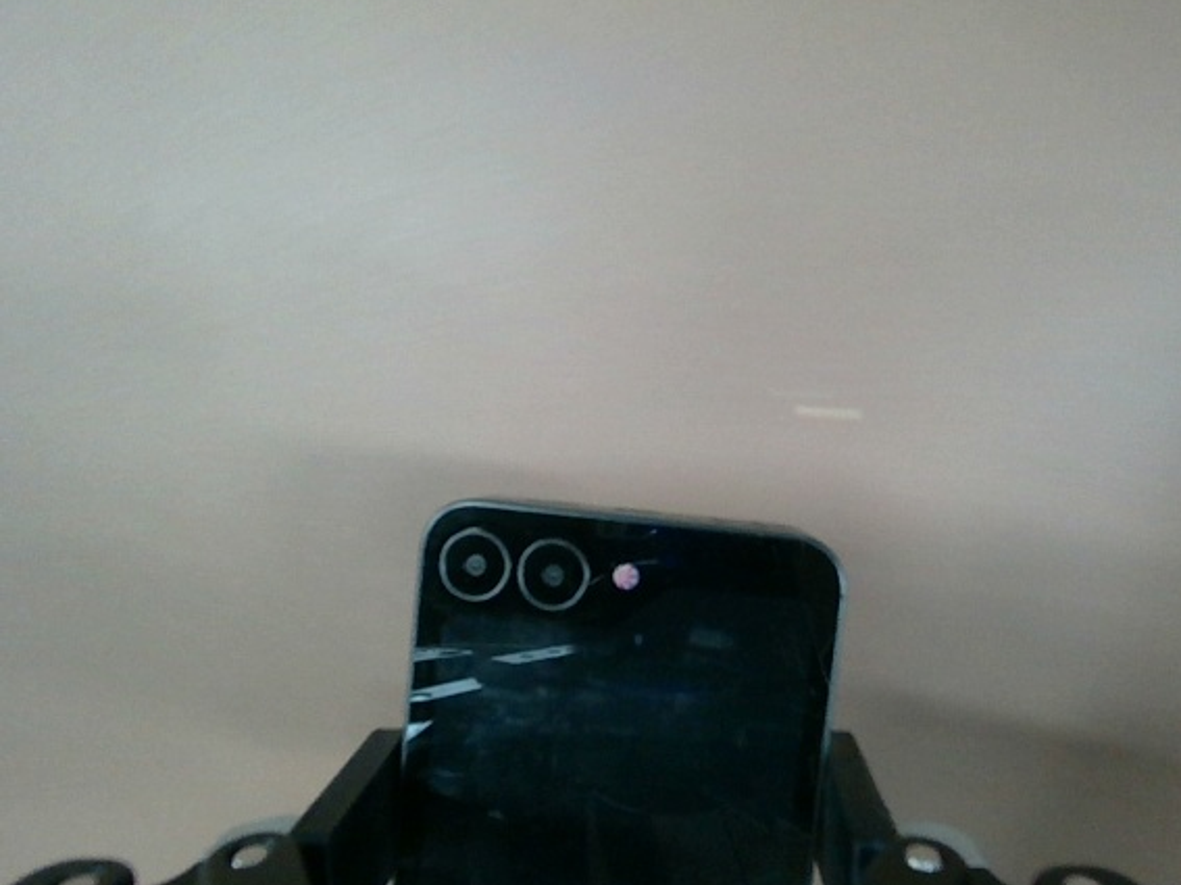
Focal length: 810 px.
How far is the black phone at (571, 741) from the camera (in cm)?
13.7
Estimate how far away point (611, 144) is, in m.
0.211
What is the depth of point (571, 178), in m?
0.211
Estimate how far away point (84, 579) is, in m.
0.218
